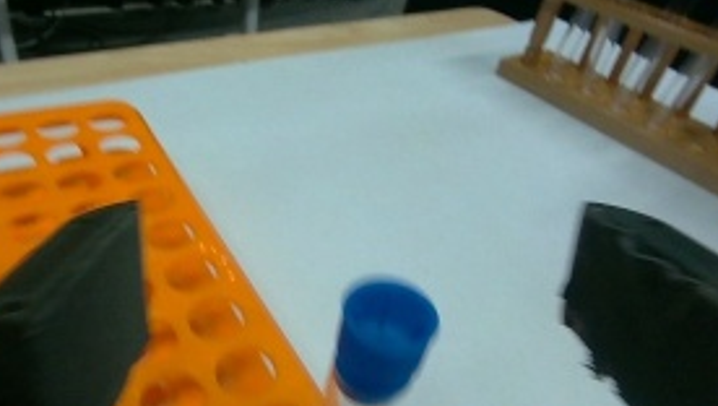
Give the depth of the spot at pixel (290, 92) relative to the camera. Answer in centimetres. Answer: roughly 42.0 centimetres
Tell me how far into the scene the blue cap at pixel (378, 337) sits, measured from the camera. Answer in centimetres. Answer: roughly 9.4 centimetres
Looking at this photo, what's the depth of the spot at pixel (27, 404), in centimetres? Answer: roughly 6.1 centimetres
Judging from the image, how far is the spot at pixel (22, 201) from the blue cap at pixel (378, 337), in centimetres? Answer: roughly 17.6 centimetres
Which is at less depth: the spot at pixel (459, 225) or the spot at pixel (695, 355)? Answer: the spot at pixel (695, 355)
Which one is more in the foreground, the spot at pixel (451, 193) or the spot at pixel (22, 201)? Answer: the spot at pixel (22, 201)
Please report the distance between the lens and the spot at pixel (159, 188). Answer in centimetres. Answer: roughly 22.8 centimetres
